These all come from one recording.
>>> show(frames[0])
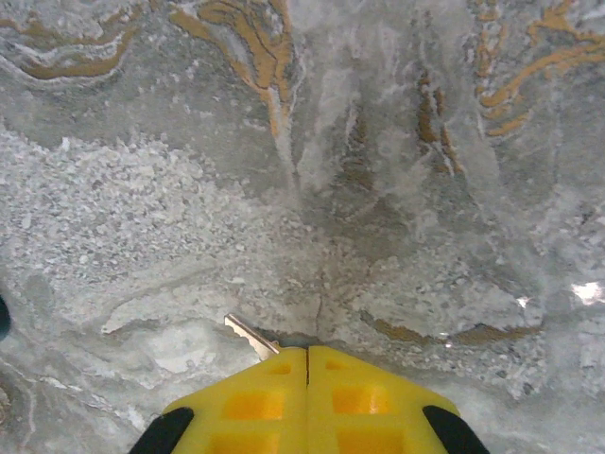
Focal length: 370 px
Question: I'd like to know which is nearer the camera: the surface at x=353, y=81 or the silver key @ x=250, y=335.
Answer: The surface at x=353, y=81.

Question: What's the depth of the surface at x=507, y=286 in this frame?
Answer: ~8.0 centimeters.

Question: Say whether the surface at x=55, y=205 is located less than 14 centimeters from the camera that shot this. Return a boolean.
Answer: True

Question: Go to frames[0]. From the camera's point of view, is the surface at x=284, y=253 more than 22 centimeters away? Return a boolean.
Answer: False

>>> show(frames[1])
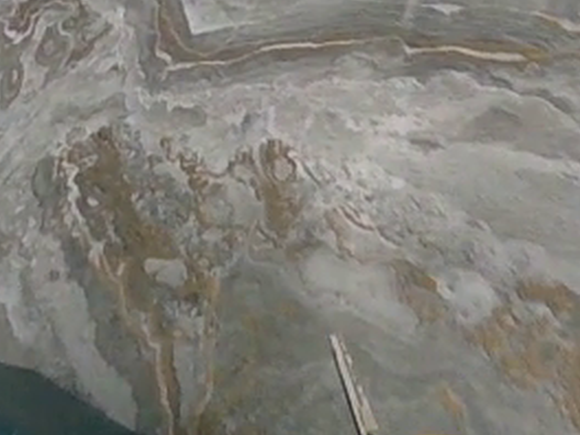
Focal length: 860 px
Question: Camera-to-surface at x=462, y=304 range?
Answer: ~21.6 centimeters.

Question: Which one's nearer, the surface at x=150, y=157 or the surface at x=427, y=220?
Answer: The surface at x=427, y=220.

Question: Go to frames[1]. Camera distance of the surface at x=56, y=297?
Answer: ~27.9 centimeters.

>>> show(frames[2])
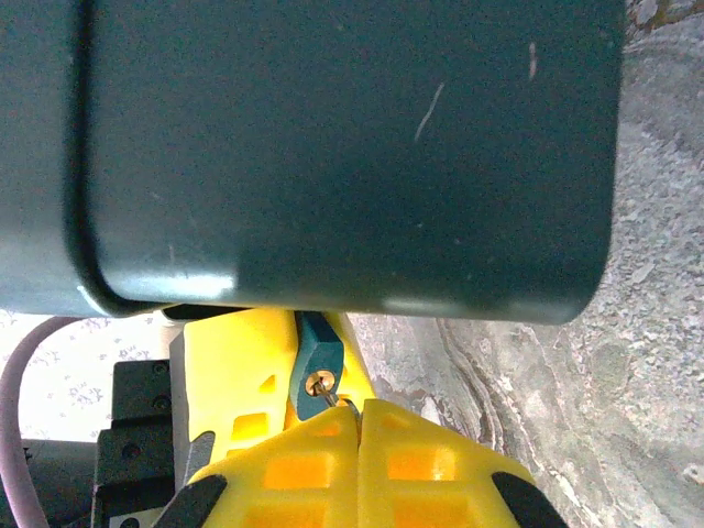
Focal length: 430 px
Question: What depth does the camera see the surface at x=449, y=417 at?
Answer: ~16.8 centimeters.

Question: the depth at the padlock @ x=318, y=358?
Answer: ~10.5 centimeters.

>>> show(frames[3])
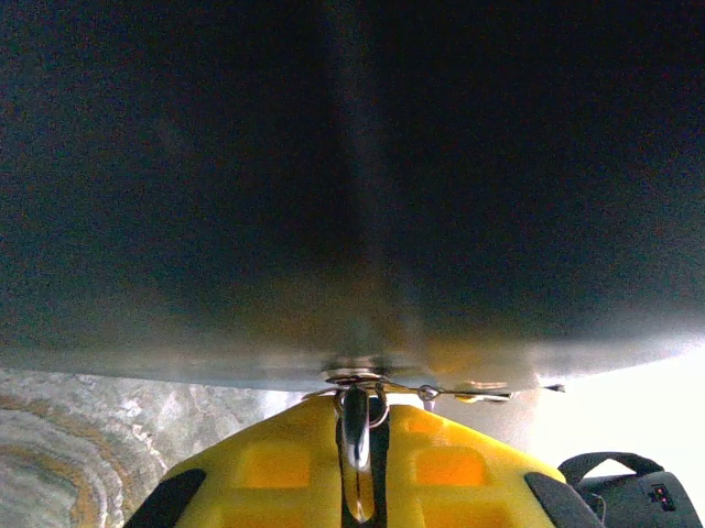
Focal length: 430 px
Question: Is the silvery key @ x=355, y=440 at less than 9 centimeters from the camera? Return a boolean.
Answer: True

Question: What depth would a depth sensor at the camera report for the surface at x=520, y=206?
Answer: ~4.6 centimeters.

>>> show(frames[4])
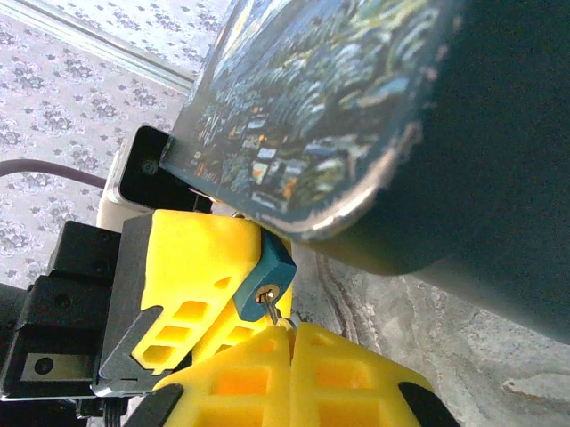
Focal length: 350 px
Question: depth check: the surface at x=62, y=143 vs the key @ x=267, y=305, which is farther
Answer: The surface at x=62, y=143.

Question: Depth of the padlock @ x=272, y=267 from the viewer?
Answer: ~9.9 centimeters.

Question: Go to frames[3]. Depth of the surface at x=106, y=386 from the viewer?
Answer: ~9.3 centimeters.

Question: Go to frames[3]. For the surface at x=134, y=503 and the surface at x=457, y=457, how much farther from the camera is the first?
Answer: ~2.9 centimeters.

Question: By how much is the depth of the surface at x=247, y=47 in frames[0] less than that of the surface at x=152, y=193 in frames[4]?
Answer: 8.5 centimeters.

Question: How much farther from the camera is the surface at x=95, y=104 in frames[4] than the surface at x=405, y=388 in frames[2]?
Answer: 46.6 centimeters.

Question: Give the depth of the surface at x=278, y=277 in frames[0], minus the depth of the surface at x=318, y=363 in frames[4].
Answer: 2.1 centimeters.

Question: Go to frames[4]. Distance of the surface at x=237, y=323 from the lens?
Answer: ~11.3 centimeters.

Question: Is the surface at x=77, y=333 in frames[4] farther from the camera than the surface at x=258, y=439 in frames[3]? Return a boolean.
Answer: True

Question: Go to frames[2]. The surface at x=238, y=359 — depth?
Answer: ~10.7 centimeters.

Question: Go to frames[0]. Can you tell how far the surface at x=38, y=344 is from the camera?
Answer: ~12.2 centimeters.

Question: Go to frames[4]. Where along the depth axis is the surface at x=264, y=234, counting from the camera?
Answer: ~10.5 centimeters.

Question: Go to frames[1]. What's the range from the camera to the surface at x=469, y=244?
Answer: ~22.1 centimeters.

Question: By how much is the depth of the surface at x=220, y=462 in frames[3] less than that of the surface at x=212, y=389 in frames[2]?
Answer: 4.1 centimeters.

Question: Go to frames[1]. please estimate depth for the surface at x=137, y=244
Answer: ~27.1 centimeters.

